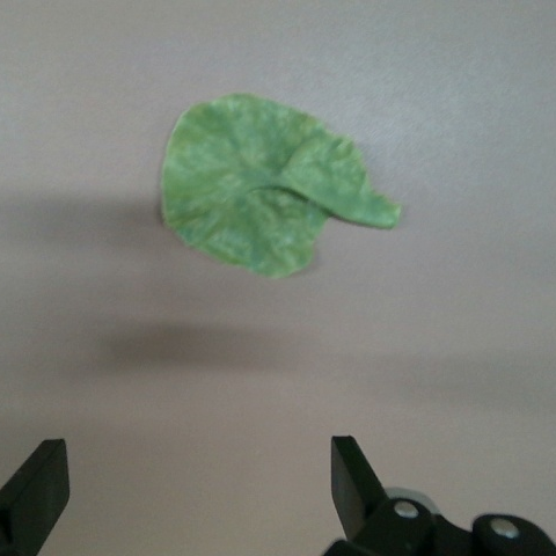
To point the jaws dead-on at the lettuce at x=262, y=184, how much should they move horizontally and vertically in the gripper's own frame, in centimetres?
right by 3.2 centimetres; up by 10.5 centimetres

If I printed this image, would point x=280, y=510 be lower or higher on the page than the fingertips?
lower

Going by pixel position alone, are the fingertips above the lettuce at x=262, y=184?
no

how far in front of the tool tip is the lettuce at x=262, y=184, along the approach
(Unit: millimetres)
about 125 millimetres

